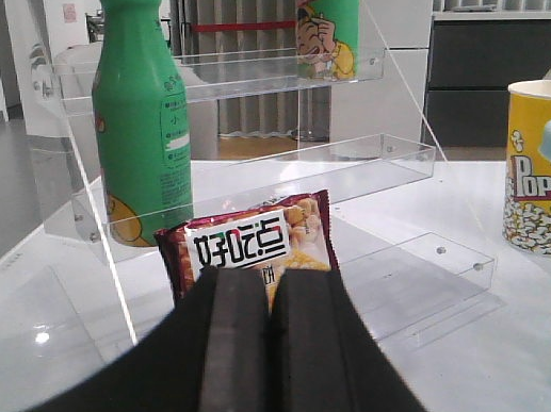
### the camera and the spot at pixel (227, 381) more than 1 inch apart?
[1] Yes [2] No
[1]

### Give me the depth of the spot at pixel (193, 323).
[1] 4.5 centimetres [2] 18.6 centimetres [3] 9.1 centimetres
[3]

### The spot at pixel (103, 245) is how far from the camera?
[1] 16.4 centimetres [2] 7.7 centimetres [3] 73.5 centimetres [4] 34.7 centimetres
[4]

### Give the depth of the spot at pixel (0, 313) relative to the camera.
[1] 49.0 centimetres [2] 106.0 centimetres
[1]

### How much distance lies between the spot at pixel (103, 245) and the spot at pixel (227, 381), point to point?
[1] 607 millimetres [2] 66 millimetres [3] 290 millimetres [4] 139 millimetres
[3]

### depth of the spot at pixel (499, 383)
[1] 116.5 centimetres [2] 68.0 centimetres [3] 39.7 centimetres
[3]

